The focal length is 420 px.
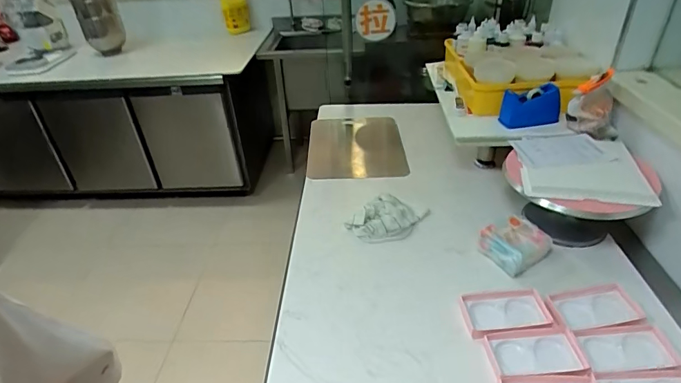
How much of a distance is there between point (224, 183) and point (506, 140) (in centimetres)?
187.4

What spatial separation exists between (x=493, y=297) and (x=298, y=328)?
1.215 feet

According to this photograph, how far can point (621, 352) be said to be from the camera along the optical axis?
69.6 cm

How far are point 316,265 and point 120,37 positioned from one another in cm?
221.2

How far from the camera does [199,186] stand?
267.0 cm

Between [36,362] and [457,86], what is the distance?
1313 mm

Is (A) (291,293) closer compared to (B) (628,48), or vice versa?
(A) (291,293)

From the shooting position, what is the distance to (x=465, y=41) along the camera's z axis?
1.322m

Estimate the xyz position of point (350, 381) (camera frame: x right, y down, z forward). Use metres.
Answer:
(0.017, 0.313, 0.698)

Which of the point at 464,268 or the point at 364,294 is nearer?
the point at 364,294

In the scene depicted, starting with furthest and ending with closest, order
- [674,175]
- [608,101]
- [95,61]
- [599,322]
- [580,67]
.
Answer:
1. [95,61]
2. [580,67]
3. [608,101]
4. [674,175]
5. [599,322]

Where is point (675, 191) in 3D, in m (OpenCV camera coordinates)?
(0.703, -0.001, 0.886)

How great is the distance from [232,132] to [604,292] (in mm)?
1904

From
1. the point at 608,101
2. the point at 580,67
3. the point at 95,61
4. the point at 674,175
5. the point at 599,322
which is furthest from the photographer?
the point at 95,61

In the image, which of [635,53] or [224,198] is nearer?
[635,53]

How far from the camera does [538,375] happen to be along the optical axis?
0.664 meters

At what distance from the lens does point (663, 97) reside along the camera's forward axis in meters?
0.969

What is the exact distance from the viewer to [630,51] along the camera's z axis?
3.420ft

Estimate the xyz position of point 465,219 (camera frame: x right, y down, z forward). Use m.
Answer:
(0.305, 0.068, 1.028)

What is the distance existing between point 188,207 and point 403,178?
1938mm

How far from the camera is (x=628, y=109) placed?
101.0 cm

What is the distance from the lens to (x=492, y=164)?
4.056ft

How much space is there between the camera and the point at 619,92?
1.020 metres
